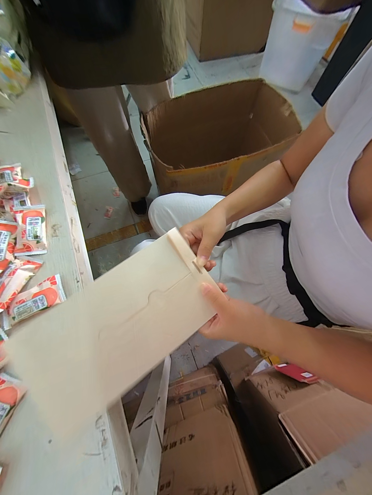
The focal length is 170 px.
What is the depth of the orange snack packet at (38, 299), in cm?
22.0
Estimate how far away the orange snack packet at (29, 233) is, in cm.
24.9
